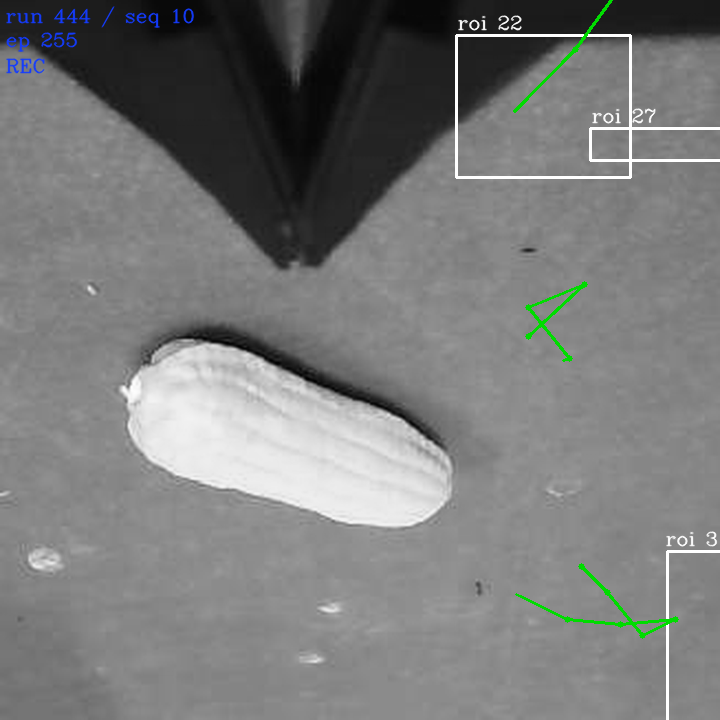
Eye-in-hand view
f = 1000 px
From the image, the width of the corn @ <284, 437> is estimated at 4.2cm.
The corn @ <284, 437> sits 31.9cm from the camera.
